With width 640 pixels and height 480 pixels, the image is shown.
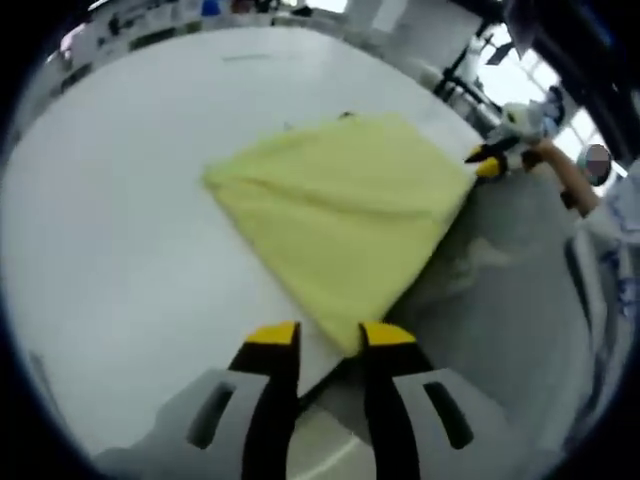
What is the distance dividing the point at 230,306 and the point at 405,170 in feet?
0.870

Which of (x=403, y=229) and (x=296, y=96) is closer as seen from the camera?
(x=403, y=229)

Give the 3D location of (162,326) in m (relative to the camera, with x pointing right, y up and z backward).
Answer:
(-0.119, -0.066, -0.108)

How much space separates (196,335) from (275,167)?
168 millimetres

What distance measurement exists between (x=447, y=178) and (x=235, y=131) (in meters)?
0.325

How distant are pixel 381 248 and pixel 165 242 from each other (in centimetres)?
19.1

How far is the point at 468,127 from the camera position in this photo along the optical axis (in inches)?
23.33

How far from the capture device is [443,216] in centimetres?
25.1

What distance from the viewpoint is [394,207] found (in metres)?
0.227

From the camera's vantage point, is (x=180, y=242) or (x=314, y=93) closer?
(x=180, y=242)

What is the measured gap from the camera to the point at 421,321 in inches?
6.80

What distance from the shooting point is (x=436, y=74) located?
59.09 inches

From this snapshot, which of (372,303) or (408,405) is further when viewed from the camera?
(372,303)

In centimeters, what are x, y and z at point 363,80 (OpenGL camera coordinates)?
(9.4, 40.3, -44.2)

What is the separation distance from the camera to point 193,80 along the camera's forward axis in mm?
256

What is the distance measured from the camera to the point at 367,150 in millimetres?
266

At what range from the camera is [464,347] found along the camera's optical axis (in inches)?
6.43

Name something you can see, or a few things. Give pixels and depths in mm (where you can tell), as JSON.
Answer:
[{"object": "white table", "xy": [110, 230]}, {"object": "yellow garment", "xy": [340, 214], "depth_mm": 197}]
